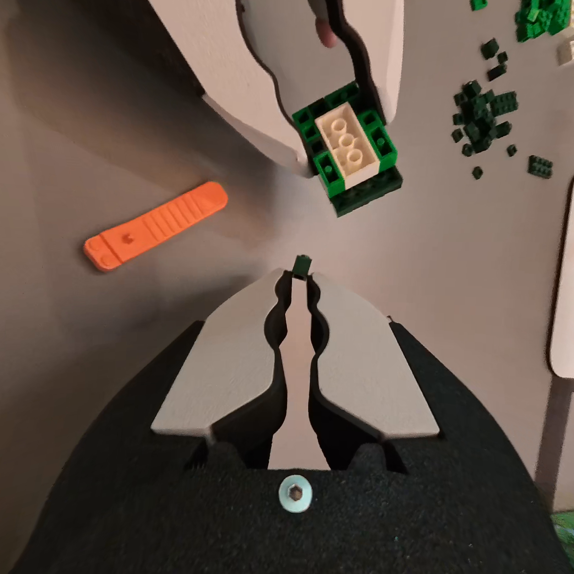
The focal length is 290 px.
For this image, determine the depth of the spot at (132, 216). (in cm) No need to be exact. Roughly 15 centimetres.
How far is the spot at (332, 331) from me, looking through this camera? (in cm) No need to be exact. 9 centimetres from the camera.
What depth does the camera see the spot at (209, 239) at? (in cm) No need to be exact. Depth: 16 centimetres.
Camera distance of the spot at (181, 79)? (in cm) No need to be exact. It's about 16 centimetres away.
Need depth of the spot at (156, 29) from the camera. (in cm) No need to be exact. About 10 centimetres from the camera.
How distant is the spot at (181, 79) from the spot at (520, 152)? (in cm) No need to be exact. Roughly 29 centimetres.
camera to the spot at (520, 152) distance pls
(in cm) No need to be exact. About 26 centimetres.
